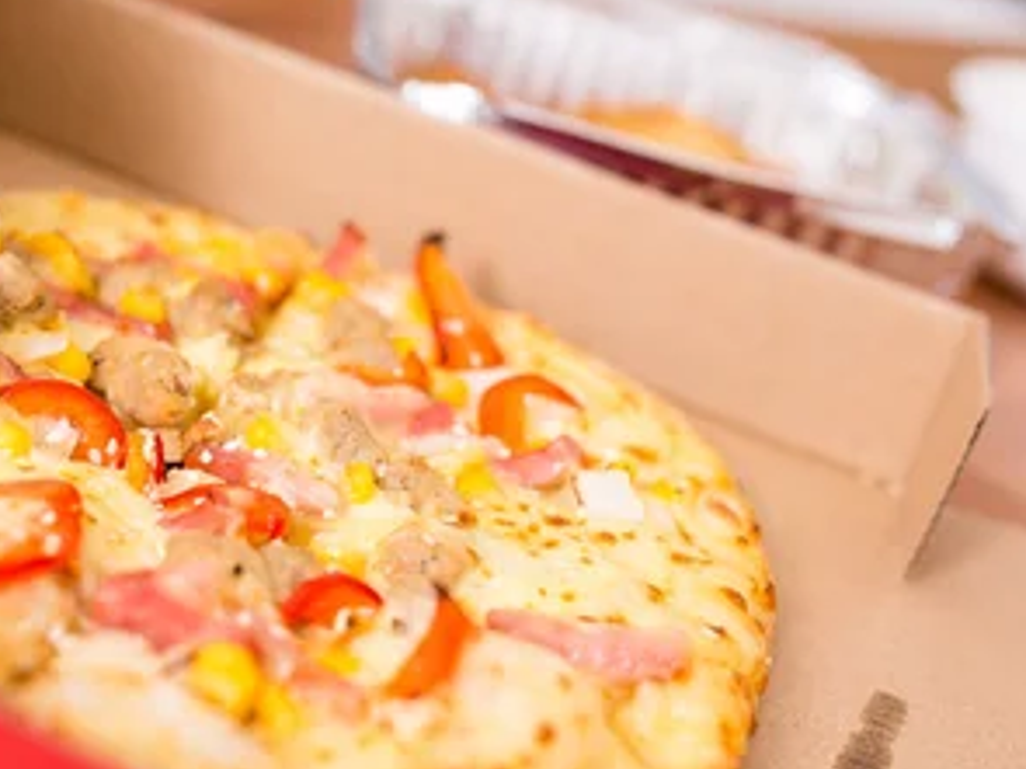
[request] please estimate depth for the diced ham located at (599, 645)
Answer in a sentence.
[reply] From where the picture was taken, the diced ham located at (599, 645) is about 55.1 cm away.
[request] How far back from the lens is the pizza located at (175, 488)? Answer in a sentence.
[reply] The pizza located at (175, 488) is at a depth of 56.8 cm.
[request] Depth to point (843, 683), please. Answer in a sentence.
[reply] Looking through the camera, point (843, 683) is about 59.2 cm away.
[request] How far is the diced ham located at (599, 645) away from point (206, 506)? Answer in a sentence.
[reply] The real-world distance between the diced ham located at (599, 645) and point (206, 506) is approximately 7.6 cm.
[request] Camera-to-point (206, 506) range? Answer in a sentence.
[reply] The camera is separated from point (206, 506) by 55.8 cm.
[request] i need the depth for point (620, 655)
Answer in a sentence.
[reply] The distance between the lens and point (620, 655) is 55.0 cm.
